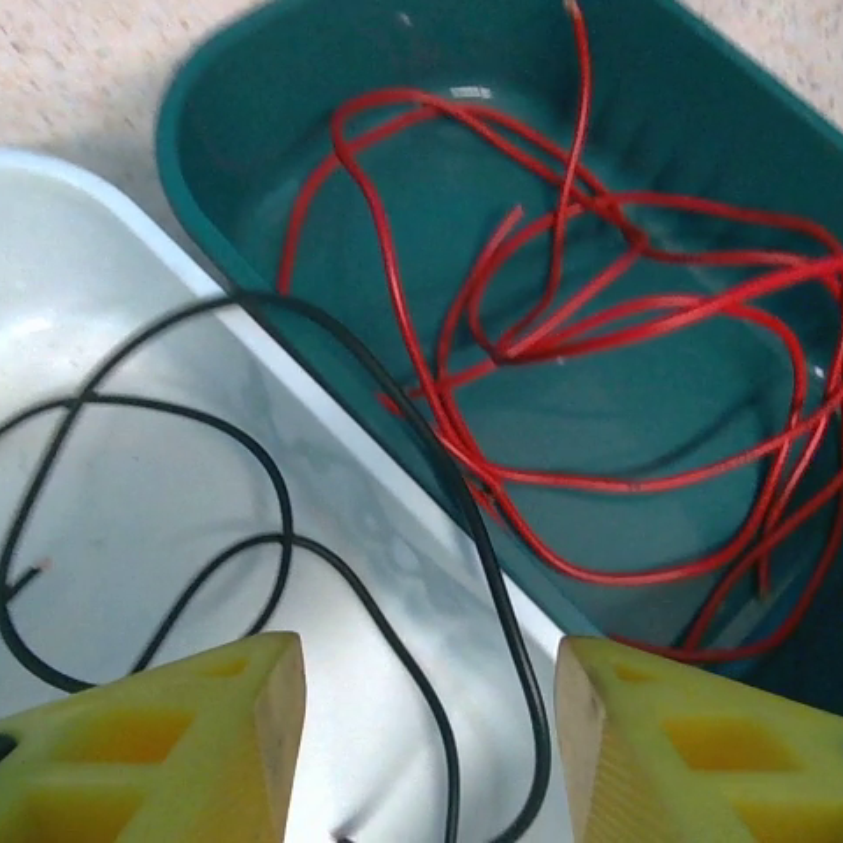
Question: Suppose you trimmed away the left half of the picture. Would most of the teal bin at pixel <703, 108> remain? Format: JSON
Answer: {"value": "yes"}

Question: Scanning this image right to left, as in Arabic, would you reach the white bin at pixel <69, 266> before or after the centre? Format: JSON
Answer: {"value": "after"}

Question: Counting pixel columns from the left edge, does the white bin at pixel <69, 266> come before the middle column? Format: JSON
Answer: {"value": "yes"}

